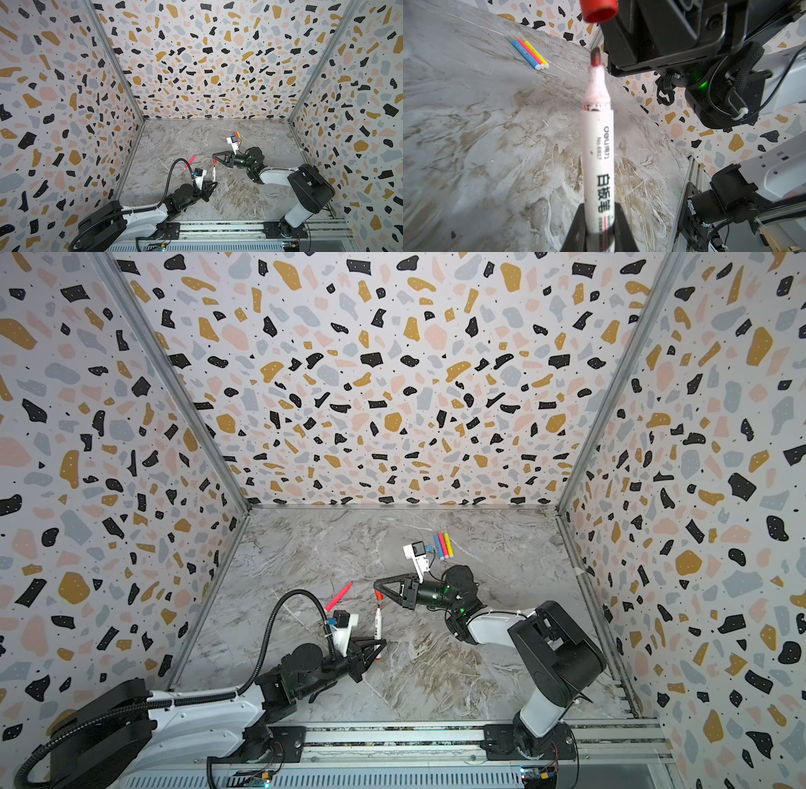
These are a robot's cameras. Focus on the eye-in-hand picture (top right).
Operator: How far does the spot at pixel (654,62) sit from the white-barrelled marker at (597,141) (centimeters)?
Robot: 7.7 cm
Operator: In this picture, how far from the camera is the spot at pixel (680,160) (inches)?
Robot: 21.3 in
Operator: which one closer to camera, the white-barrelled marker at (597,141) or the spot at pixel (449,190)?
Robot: the white-barrelled marker at (597,141)
